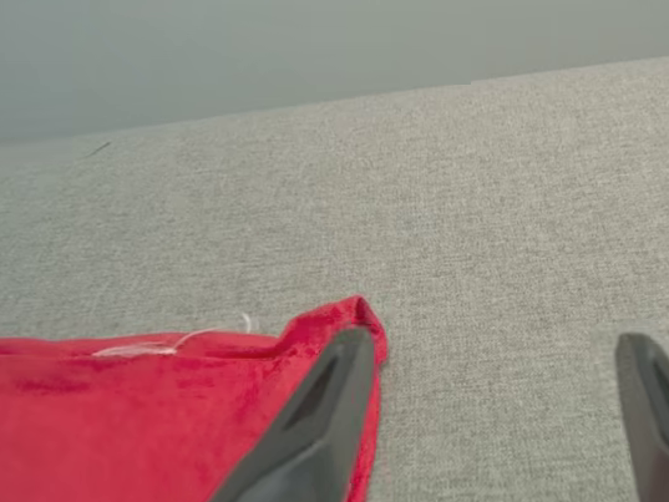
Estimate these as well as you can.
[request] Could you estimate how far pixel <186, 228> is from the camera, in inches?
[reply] Depth: 10.8 in.
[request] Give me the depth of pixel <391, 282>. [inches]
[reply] It's about 8.6 in away.
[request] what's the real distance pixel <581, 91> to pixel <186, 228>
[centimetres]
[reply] 20.5 cm or so.
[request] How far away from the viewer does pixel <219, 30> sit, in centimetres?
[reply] Roughly 56.1 cm.
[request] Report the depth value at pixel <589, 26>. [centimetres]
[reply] I'd estimate 49.2 cm.
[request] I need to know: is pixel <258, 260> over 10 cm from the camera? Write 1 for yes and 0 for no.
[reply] 1
